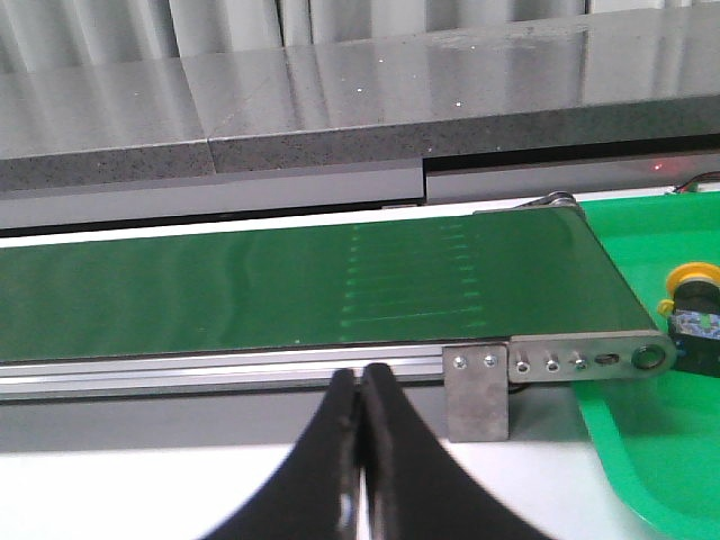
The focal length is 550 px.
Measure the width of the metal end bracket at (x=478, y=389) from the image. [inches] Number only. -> 1.3
